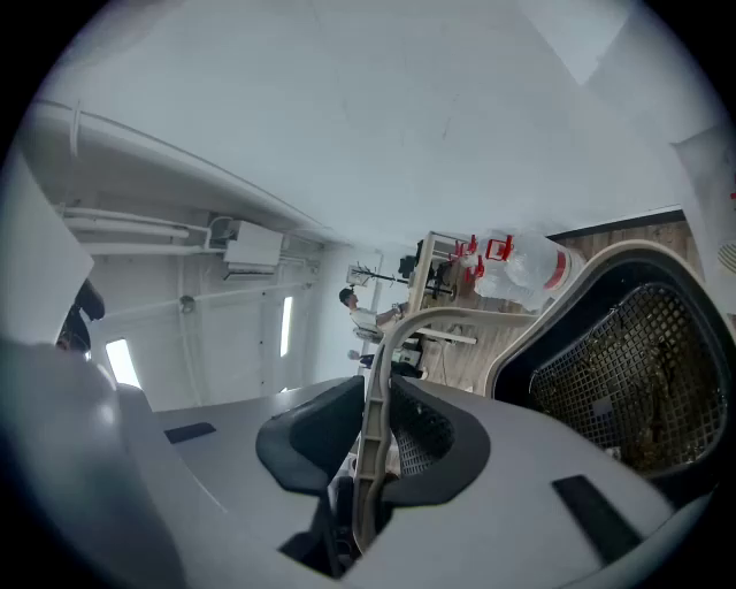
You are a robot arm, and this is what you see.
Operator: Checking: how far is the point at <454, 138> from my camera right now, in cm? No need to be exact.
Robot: 37cm
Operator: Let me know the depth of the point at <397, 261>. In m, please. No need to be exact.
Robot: 3.53m
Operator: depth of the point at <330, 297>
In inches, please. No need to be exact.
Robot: 146in
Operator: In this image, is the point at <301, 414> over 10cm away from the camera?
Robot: nope
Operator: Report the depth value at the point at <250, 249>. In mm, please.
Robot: 1890mm
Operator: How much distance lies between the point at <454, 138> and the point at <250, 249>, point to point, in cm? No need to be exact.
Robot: 233cm
